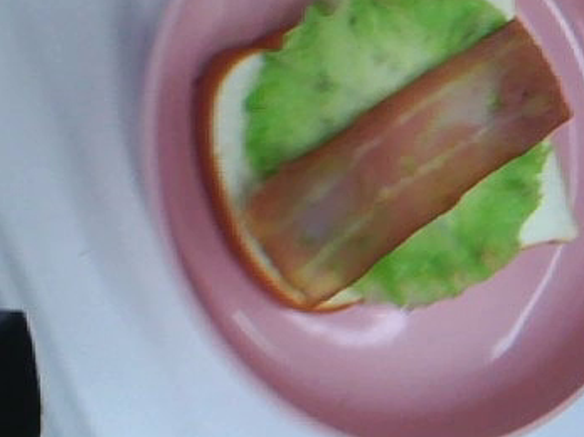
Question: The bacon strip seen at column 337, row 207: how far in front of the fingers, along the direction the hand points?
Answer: Around 0.142 meters forward.

